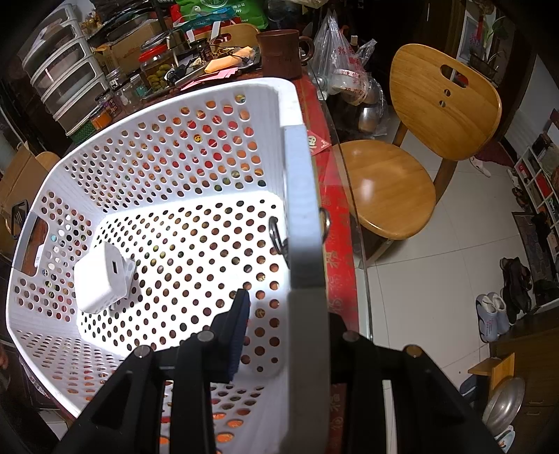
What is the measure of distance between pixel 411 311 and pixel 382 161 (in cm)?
67.4

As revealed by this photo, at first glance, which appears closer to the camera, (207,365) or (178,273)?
(207,365)

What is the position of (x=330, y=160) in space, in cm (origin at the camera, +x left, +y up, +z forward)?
(-6.7, 9.9, 24.7)

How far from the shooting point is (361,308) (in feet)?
0.57

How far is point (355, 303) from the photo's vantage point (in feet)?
0.58

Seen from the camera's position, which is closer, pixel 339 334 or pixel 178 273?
pixel 339 334

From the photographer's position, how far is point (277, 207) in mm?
207

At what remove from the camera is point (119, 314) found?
0.571ft

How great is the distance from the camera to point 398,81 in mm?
488

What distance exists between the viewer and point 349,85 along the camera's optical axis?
52.2 cm

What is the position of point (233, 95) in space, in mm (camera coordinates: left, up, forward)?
(31, 104, 126)

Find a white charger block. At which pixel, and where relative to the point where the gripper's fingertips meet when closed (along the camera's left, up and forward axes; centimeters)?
(101, 279), offset (15.8, 0.1, 1.4)

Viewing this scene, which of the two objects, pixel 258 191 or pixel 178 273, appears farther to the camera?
pixel 258 191

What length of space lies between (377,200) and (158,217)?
62.7 centimetres

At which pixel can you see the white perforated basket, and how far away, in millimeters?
(182, 140), 161 millimeters

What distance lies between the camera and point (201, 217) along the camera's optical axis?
0.21 m

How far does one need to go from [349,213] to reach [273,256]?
9.3 centimetres

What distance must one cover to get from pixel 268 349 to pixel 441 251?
3.802 feet

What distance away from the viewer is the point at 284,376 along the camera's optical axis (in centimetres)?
13.6

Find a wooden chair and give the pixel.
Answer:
(419, 140)

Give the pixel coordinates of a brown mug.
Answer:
(280, 52)
